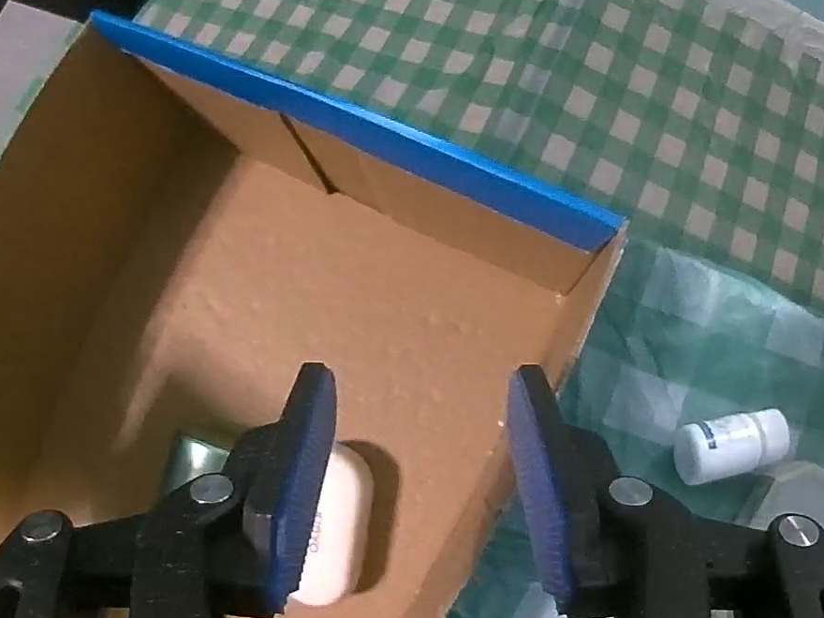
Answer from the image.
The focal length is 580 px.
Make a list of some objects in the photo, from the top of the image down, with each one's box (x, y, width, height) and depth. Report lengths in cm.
1. white bottle: [673, 409, 118, 76], 20.7 cm
2. white bottle: [291, 443, 83, 164], 20.9 cm

